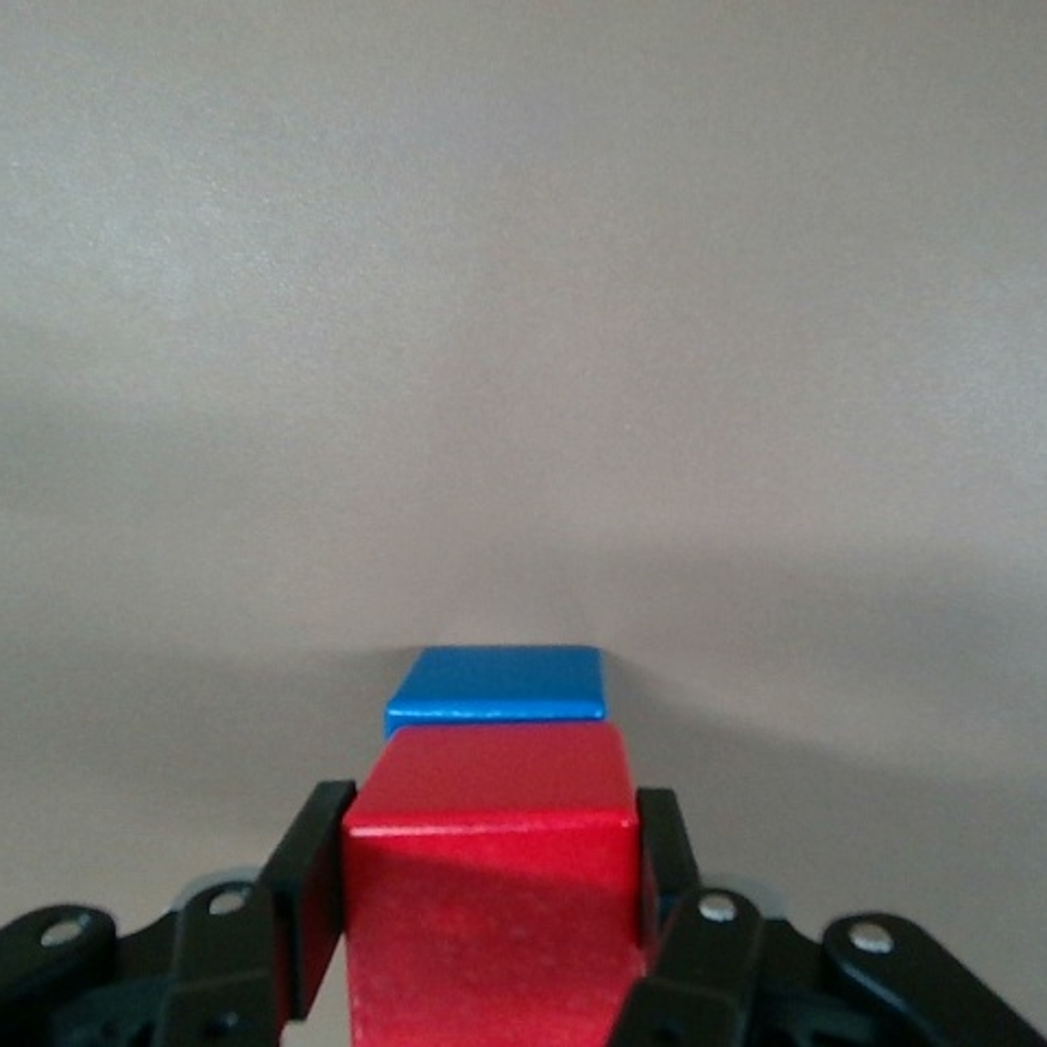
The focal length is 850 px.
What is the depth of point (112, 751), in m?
0.240
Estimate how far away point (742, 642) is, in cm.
23.4
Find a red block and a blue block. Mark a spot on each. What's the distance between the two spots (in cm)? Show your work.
Red block: at (491, 838), depth ≈ 13.8 cm
Blue block: at (456, 686), depth ≈ 20.0 cm
Difference in the image plane ≈ 1.9 cm
Depth difference = 20.0 - 13.8 = 6.2 cm
Distance = √(difference in the image plane² + depth difference²) = √(1.9² + 6.2²) = 6.5 cm
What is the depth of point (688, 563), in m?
0.231
